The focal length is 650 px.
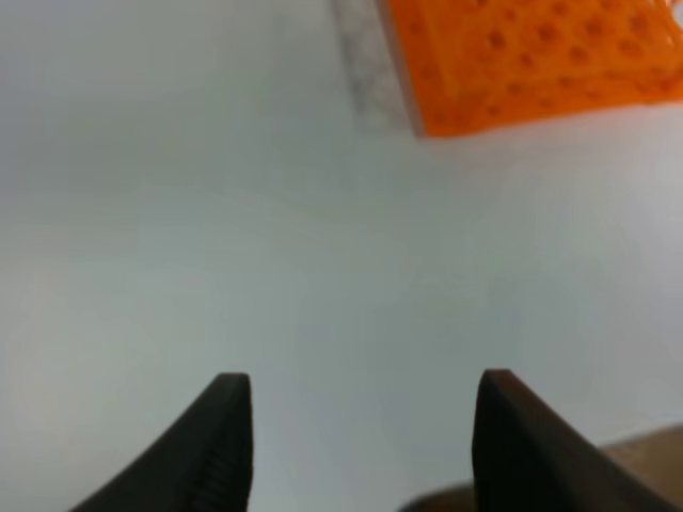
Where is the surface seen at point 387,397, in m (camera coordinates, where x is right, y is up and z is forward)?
(0.021, -0.072, 0.337)

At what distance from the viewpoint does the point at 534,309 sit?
36.7cm

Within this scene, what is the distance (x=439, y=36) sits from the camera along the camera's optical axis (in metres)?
0.383

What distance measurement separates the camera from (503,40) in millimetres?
372

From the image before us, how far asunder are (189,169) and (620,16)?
0.269 m

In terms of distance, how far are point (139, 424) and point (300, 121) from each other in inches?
7.59

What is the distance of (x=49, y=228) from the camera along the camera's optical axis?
0.342 meters

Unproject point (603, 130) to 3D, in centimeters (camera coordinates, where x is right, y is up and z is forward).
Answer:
(16.4, 8.3, 41.9)

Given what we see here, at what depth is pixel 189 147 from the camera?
37.1 centimetres

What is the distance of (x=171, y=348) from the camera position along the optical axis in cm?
33.0

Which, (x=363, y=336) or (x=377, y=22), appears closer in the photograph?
(x=363, y=336)

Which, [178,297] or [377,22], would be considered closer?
[178,297]

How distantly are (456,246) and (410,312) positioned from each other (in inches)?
1.94

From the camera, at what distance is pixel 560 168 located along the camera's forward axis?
0.404 meters

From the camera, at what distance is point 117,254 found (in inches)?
13.50

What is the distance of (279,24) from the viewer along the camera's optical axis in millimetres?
412

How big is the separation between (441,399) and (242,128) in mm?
191

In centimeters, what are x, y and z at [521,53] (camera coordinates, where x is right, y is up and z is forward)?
(9.8, 11.7, 37.0)

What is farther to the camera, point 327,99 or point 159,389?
point 327,99

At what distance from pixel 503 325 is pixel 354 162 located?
12.7cm

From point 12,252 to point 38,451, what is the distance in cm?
10.2
